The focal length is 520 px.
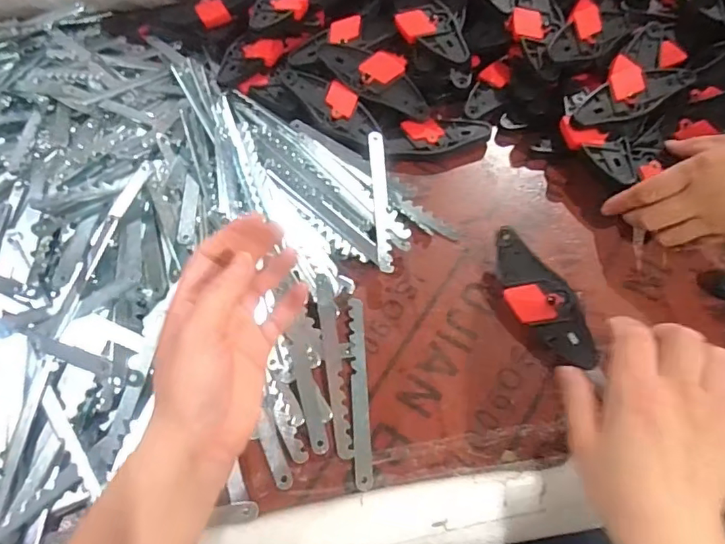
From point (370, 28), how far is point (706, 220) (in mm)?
358

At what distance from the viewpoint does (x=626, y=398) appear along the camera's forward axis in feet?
1.014

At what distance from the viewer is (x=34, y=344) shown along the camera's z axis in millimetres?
404

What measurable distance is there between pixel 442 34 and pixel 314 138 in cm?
16.1

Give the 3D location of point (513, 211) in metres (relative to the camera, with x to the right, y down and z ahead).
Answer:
(0.138, -0.055, 0.483)

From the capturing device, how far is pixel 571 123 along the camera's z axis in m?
0.479

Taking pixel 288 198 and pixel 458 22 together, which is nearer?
pixel 288 198

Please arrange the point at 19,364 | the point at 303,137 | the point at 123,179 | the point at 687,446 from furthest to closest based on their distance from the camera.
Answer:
the point at 303,137 → the point at 123,179 → the point at 19,364 → the point at 687,446

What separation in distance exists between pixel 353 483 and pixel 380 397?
6.6 cm

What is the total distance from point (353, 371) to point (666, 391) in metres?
0.211

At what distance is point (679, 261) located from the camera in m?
0.453

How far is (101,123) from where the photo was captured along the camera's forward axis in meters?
0.488

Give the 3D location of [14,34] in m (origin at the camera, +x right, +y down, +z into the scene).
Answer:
(-0.371, -0.253, 0.547)

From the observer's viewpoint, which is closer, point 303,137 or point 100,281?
point 100,281

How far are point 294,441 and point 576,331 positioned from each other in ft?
0.762

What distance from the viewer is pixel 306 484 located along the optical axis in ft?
1.239

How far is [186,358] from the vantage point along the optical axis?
10.89 inches

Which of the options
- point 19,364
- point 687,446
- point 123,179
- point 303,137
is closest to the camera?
point 687,446

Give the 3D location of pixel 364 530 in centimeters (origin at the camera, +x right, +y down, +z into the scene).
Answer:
(0.1, 17.6, 35.6)

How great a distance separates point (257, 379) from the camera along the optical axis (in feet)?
1.071

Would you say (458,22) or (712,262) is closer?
(712,262)

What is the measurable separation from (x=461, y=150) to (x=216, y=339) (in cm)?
33.8

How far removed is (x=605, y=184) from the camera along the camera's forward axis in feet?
1.613
